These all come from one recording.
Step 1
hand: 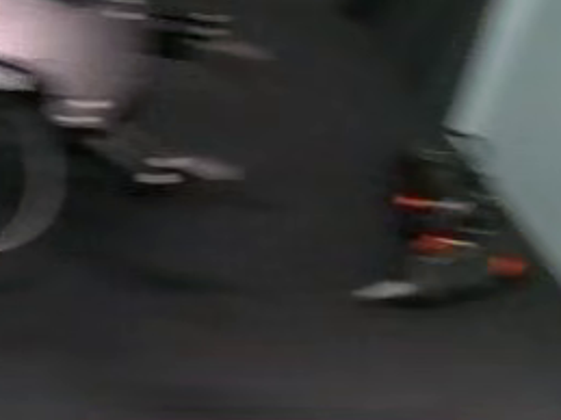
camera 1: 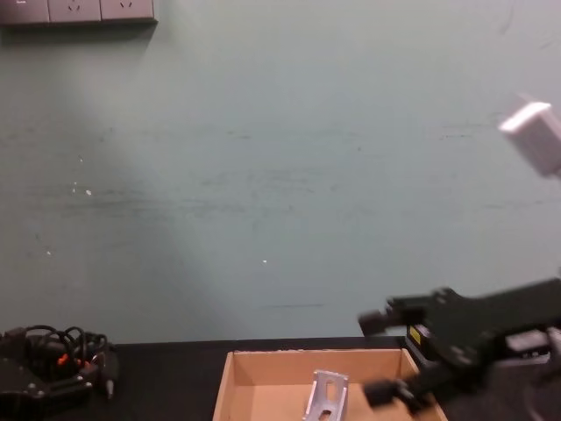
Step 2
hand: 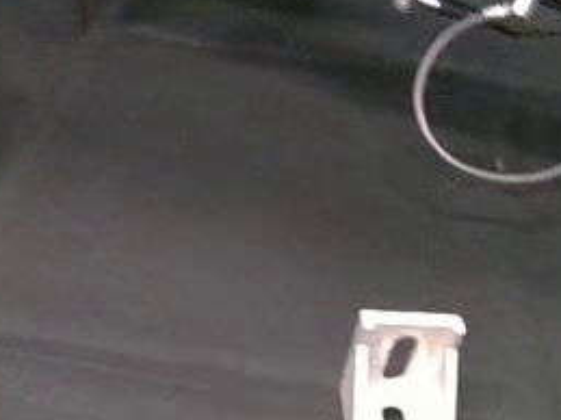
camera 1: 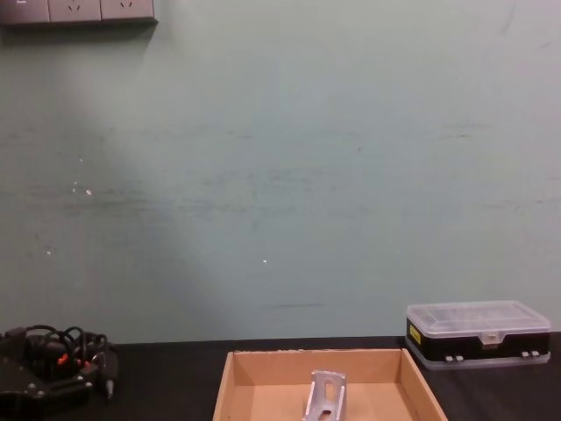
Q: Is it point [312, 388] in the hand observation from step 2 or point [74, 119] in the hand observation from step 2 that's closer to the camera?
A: It looks like point [312, 388] in the hand observation from step 2 is nearer.
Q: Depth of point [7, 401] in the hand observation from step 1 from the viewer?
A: 35.0 cm, roughly.
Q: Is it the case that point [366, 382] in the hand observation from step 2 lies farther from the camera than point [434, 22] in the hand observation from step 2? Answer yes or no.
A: no
